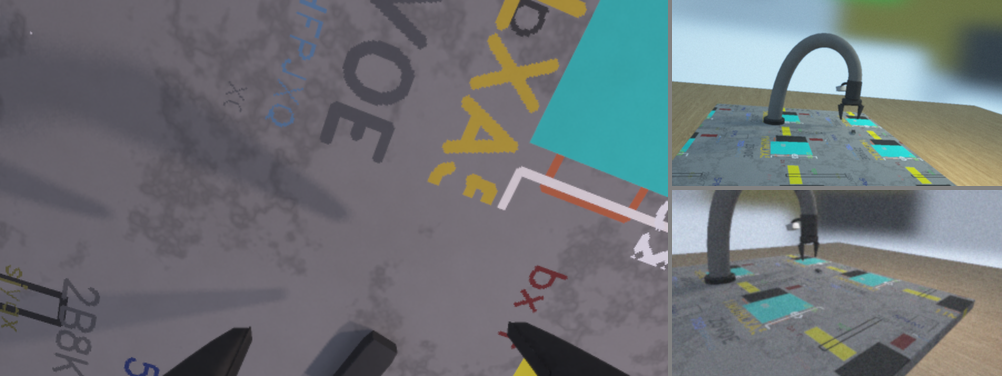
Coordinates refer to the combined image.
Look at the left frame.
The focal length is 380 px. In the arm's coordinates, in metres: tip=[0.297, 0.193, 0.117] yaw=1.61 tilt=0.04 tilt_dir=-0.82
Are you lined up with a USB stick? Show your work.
USB stick: at (358, 374)
Where the gripper would land: (375, 274)
Offset right in the picture ~ -0.007 m
Offset up in the picture ~ -0.046 m
Picture right, in the arm's axes = (cos(yaw), sin(yaw)) = (cos(1.61), sin(1.61)) = (-0.039, 0.999)
Picture up, in the arm's axes = (-sin(yaw), cos(yaw)) = (-0.999, -0.039)
Move = offset right * picture right + offset up * picture up = -0.007 * (-0.039, 0.999) + (-0.046) * (-0.999, -0.039) = (0.046, -0.005) m
New position = tip + move = (0.297, 0.193) + (0.046, -0.005) = (0.343, 0.188) m
Distance to move = sqrt(0.046**2 + (-0.005)**2) = 0.046 m
Lined up (within 0.02 m)? 0.046 >= 0.02, so no
